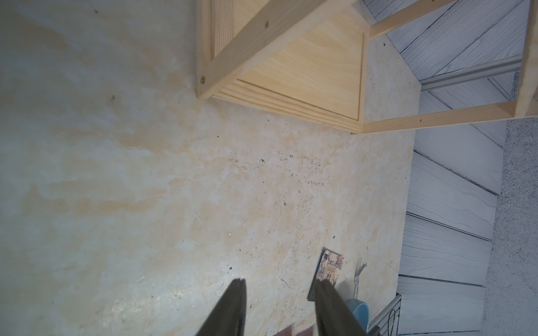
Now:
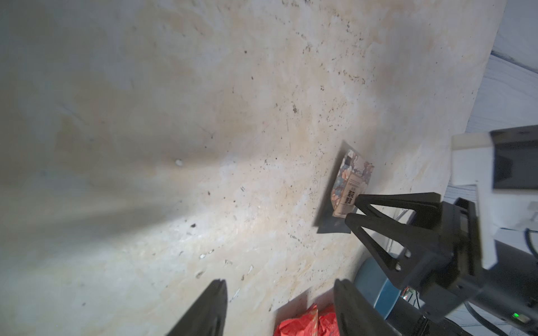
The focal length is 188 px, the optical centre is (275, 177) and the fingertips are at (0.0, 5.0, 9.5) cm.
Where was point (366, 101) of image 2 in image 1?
[326, 194]
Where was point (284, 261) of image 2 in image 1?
[276, 298]
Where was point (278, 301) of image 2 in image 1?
[270, 330]
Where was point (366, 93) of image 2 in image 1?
[325, 190]
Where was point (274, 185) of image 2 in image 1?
[272, 245]
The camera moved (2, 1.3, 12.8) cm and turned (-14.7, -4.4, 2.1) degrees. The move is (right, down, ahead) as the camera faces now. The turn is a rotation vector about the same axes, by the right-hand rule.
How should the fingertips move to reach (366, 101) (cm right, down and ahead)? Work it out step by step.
In image 1: (326, 194)
Lens distortion: small, but non-square pixels can throw off triangulation
Depth by eye ≈ 19.7 cm
Right of the camera ≈ 9.6 cm
Down from the camera ≈ -7.5 cm
Offset = (right, down, depth) - fingertips = (9.6, -7.5, 19.7) - (0.0, 5.0, 9.5) = (9.6, -12.5, 10.2) cm
Between the fingers? no
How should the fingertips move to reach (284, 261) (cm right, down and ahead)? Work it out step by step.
In image 1: (276, 298)
Lens distortion: small, but non-square pixels can throw off triangulation
Depth by eye ≈ 18.6 cm
Right of the camera ≈ 0.9 cm
Down from the camera ≈ 7.7 cm
Offset = (right, down, depth) - fingertips = (0.9, 7.7, 18.6) - (0.0, 5.0, 9.5) = (0.9, 2.7, 9.1) cm
Between the fingers? no
